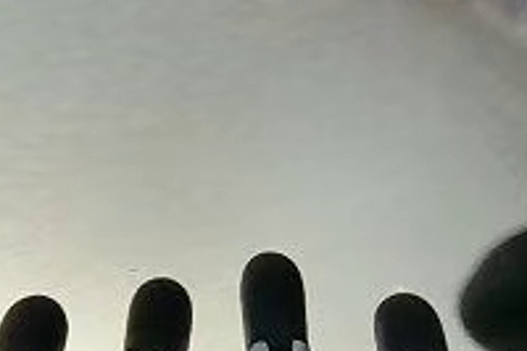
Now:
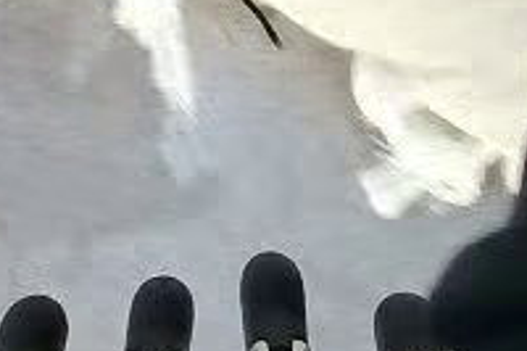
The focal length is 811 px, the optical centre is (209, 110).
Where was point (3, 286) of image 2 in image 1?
out of view
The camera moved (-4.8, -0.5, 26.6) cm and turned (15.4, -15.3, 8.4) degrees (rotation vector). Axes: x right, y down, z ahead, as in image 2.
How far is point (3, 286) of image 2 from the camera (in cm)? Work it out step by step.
In image 1: out of view, so can't triangulate
Depth: about 18.3 cm
